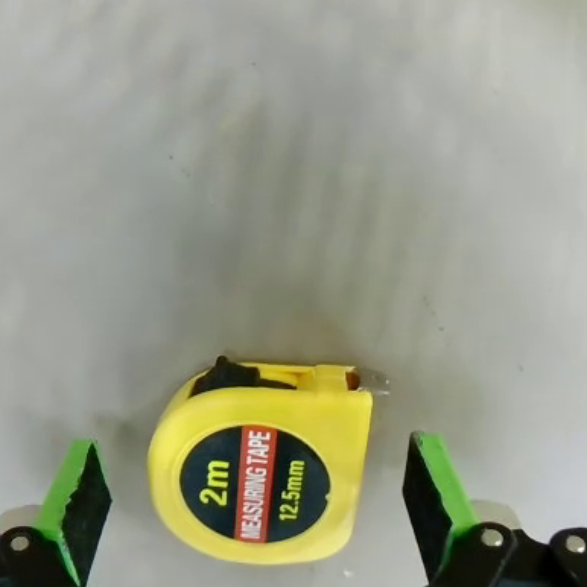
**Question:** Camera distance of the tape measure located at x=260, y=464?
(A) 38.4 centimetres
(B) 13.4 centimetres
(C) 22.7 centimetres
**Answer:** B

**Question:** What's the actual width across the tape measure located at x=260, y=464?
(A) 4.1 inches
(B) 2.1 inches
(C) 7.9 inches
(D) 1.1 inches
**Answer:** B

